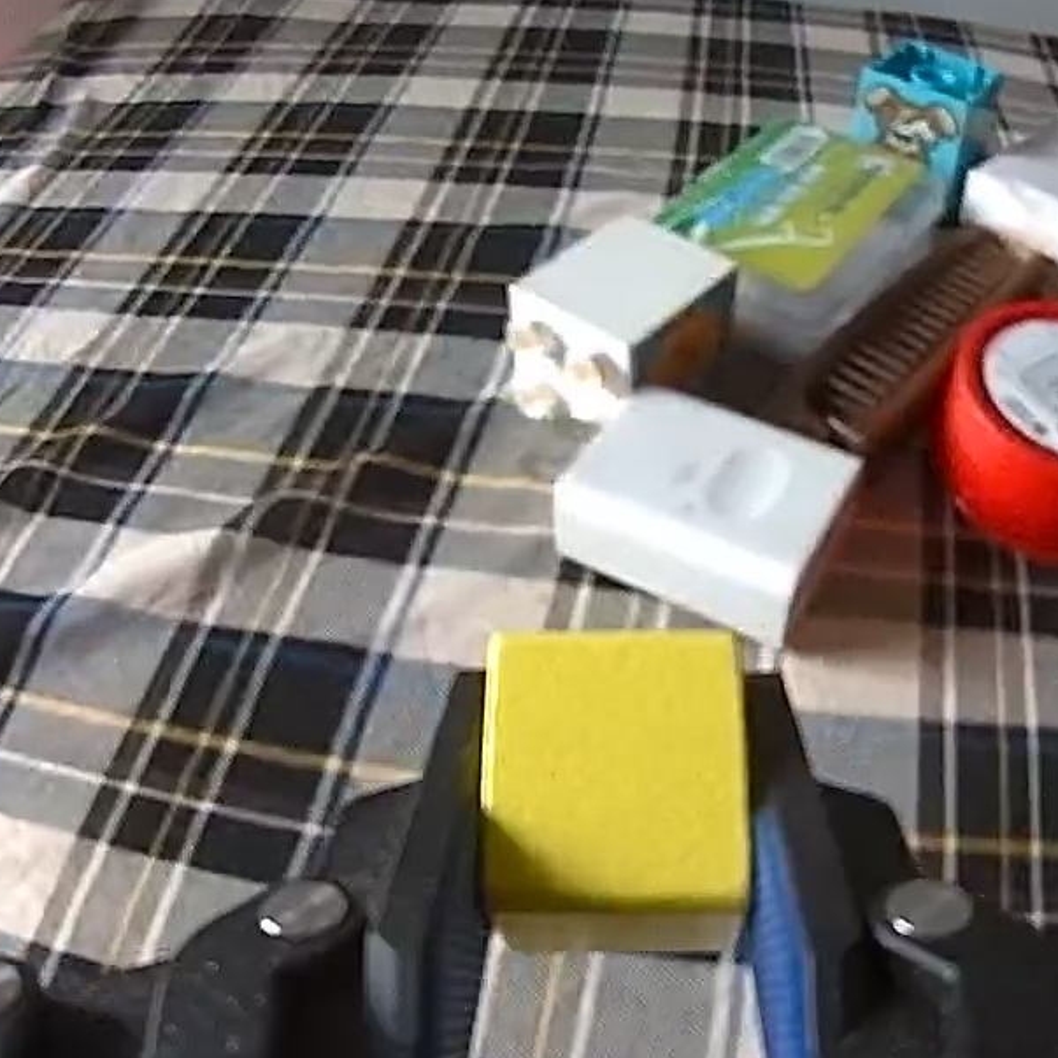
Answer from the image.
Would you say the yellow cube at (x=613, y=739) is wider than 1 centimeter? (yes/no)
Yes.
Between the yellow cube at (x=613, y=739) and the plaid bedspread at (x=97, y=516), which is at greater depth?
I think the plaid bedspread.
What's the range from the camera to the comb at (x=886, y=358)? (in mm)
I'd estimate 230 millimeters.
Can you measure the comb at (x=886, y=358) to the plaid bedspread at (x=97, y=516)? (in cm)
Approximately 17.5 centimeters.
